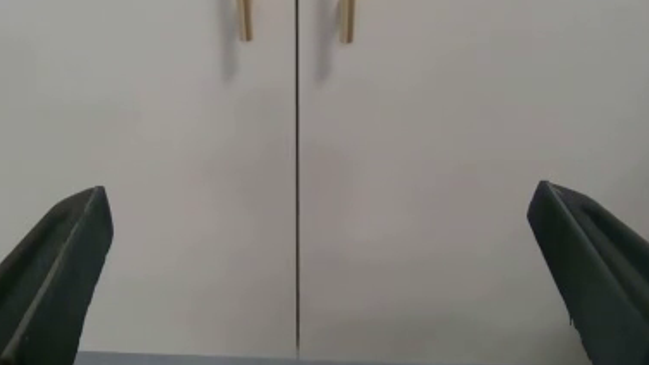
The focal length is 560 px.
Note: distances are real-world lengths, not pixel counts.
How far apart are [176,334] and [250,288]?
14.5 cm

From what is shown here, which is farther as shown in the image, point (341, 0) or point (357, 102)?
point (357, 102)

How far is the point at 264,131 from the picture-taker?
56.4 cm

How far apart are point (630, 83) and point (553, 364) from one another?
1.387 feet

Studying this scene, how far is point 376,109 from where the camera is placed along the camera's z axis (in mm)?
552

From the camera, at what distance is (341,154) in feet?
1.91

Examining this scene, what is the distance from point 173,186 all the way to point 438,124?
282 millimetres

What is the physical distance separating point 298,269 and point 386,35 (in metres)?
0.30

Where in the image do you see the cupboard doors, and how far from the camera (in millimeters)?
(298,117), 556 millimeters

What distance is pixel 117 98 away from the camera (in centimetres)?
53.9

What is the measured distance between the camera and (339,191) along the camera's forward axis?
24.01 inches

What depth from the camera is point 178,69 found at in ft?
1.72

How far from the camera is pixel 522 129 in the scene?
0.57 metres

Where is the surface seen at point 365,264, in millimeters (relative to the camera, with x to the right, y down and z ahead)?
(48, 98, 674)

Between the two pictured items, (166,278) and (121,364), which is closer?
(166,278)

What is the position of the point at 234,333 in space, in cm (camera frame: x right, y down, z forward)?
(-12.3, 20.5, 75.2)

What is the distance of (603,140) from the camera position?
1.881 ft

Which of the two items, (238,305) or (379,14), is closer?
(379,14)
